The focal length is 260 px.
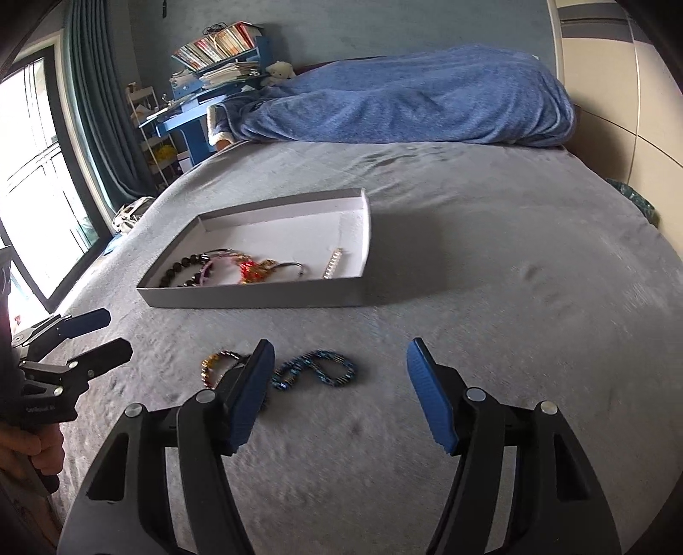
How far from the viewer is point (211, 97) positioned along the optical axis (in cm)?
107.0

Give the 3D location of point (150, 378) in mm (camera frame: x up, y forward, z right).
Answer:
(-101, 206, -194)

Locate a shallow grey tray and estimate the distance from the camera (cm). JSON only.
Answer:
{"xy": [257, 298], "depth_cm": 24.6}

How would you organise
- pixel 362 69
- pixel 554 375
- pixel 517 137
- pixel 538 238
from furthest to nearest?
1. pixel 362 69
2. pixel 517 137
3. pixel 538 238
4. pixel 554 375

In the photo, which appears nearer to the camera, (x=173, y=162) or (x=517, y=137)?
(x=517, y=137)

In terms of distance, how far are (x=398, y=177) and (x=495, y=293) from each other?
31.7 cm

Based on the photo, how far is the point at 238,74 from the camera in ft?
2.938

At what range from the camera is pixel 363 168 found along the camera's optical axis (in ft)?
1.690

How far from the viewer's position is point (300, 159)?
25.83 inches

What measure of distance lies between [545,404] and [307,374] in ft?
0.561

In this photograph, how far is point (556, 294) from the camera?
205 millimetres

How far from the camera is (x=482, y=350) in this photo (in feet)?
0.604

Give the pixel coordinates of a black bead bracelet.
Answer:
(180, 266)

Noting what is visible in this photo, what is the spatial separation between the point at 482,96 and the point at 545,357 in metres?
0.817

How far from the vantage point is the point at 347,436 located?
0.156 m

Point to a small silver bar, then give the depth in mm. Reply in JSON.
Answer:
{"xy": [333, 264], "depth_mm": 285}

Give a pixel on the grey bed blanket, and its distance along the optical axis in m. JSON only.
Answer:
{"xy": [491, 299], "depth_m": 0.220}

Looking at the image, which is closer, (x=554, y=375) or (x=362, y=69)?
(x=554, y=375)

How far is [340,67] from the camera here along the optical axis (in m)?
0.856

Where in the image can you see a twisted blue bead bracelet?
(319,370)

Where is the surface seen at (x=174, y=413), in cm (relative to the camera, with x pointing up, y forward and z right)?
(-4.5, 6.7, -5.5)

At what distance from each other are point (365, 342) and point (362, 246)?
0.131 metres

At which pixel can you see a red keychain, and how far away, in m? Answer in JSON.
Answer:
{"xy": [249, 271], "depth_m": 0.280}
